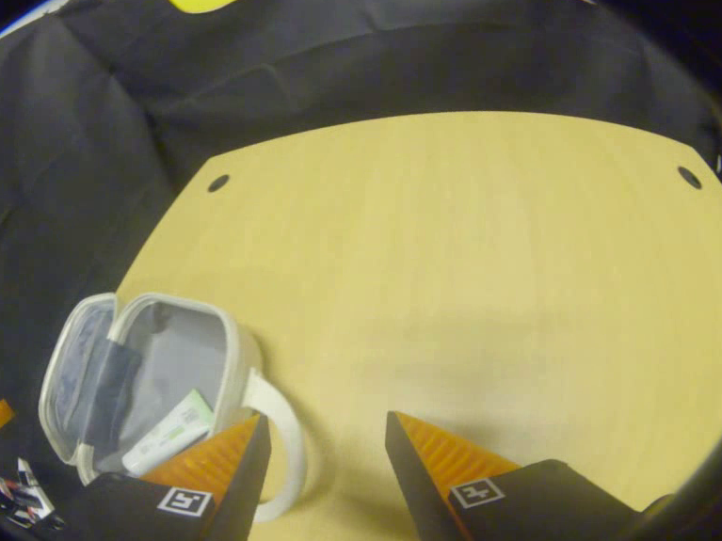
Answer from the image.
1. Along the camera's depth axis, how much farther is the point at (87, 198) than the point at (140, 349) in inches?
15.6 in
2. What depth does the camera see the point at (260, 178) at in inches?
19.3 in
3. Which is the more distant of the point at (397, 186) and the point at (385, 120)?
the point at (385, 120)
